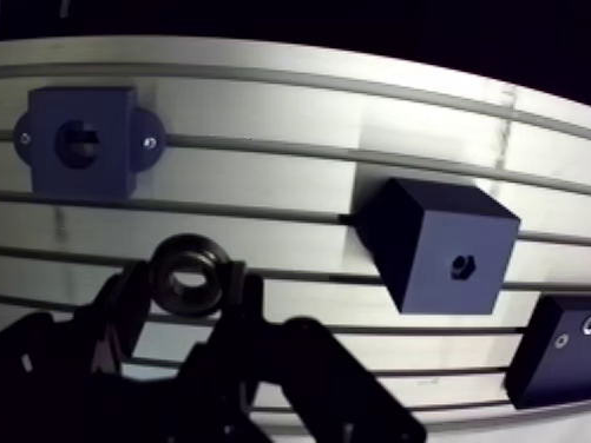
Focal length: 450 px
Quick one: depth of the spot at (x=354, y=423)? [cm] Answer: 9.2cm
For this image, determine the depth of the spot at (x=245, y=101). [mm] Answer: 302mm
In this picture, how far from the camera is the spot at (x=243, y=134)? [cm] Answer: 31.0cm
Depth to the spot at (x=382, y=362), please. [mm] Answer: 397mm
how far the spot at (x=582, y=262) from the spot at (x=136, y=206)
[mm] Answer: 409mm
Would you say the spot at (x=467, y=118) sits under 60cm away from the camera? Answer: yep
